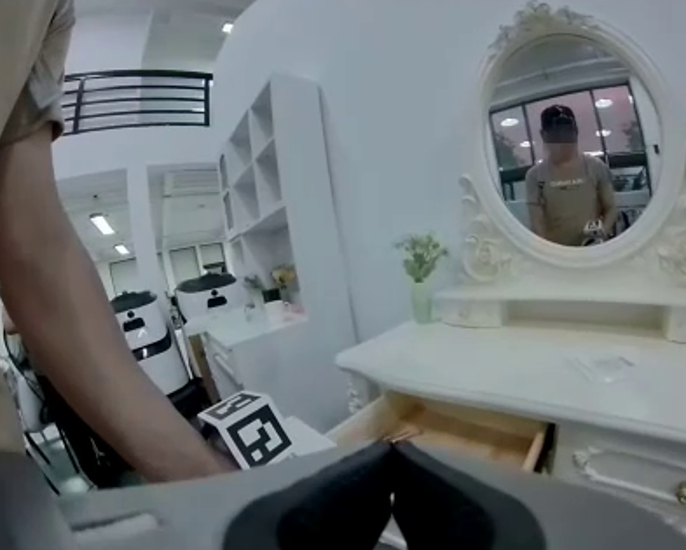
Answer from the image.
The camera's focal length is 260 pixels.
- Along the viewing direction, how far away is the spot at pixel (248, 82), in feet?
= 6.3
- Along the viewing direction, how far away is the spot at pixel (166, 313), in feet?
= 7.3
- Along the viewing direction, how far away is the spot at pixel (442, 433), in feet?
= 1.5
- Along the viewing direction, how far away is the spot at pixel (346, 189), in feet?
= 4.0
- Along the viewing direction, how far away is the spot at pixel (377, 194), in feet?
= 3.5
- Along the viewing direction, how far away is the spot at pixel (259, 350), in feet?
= 3.5
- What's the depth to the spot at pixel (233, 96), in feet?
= 7.3
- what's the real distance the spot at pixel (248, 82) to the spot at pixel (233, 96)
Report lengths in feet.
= 1.3
